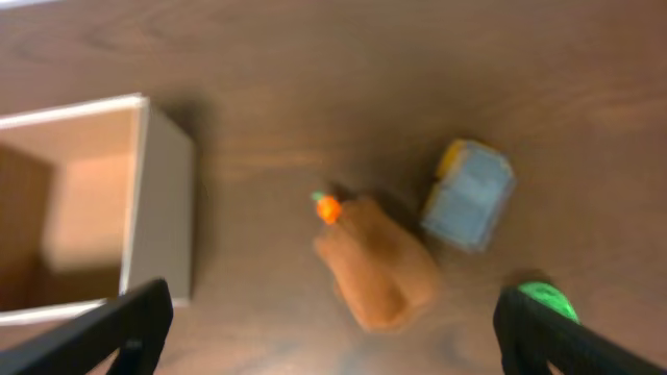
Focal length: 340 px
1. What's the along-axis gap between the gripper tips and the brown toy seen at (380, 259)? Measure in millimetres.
145 mm
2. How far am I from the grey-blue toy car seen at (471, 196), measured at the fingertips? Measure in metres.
0.22 m
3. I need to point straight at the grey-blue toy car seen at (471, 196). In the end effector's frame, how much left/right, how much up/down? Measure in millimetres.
right 115 mm, down 52 mm
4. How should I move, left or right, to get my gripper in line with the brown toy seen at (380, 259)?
right
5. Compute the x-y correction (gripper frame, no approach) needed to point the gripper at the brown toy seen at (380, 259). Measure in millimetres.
right 38 mm, down 91 mm
